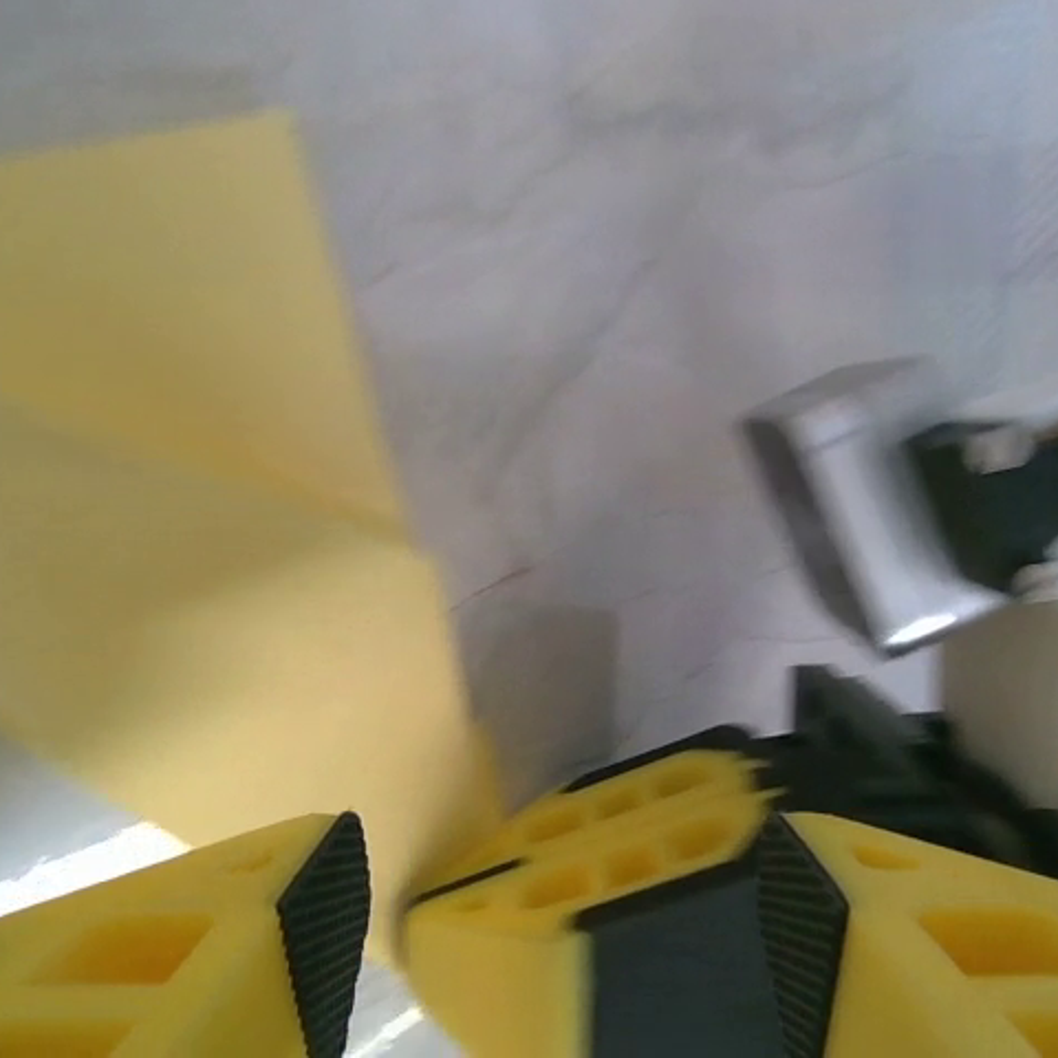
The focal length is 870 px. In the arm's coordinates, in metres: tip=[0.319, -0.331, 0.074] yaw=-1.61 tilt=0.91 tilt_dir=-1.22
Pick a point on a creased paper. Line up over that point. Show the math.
Creased paper: pixel (126, 488)
Spot straight below the gripper: (287, 741)
Offset right in the picture ≈ -0.021 m
Offset up in the picture ≈ 0.038 m
Picture right, in the arm's axes = (cos(yaw), sin(yaw)) = (cos(-1.61), sin(-1.61)) = (-0.039, -0.999)
Picture up, in the arm's axes = (-sin(yaw), cos(yaw)) = (0.999, -0.039)
Move = offset right × picture right + offset up × picture up = -0.021 × (-0.039, -0.999) + 0.038 × (0.999, -0.039) = (0.039, 0.019) m
Goal = tip + move = (0.319, -0.331) + (0.039, 0.019) = (0.358, -0.312) m
Length of the move = √(0.039² + 0.019²) = 0.043 m
Lined up before the move (within 0.02 m)? 0.043 ≥ 0.02, so no
